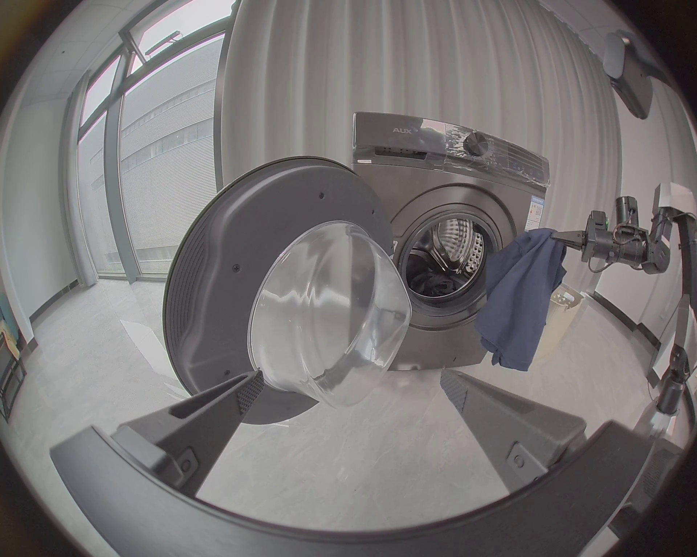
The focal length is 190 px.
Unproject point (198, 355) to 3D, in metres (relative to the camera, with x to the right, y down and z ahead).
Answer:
(-0.146, 0.076, 0.145)

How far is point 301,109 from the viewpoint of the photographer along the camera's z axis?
69.2cm

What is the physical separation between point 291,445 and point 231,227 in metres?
0.630

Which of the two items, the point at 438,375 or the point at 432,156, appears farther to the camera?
the point at 438,375

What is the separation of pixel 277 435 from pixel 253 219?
0.644 meters

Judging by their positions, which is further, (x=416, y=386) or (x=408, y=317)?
(x=416, y=386)

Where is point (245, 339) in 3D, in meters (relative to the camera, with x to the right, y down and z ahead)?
(-0.113, 0.068, 0.187)

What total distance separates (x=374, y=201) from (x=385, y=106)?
76.8 cm

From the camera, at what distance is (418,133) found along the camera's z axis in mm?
343

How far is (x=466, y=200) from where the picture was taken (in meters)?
0.413

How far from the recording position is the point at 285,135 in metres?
0.750

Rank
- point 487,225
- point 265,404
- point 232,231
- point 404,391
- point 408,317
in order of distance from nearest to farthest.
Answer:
point 232,231
point 265,404
point 408,317
point 487,225
point 404,391

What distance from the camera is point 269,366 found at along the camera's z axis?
208mm

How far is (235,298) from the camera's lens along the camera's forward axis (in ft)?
0.545

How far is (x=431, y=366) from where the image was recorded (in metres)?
0.679

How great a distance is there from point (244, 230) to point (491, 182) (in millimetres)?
550

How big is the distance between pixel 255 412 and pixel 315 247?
24.7 cm

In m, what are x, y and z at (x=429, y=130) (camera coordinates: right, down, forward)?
(0.186, -0.335, 0.339)

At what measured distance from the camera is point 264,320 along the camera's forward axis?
7.69 inches

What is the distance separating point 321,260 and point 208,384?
0.197m

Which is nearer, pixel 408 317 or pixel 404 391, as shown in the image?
pixel 408 317

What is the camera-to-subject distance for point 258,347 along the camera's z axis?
7.80 inches

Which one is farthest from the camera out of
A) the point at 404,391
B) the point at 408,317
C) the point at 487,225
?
the point at 404,391
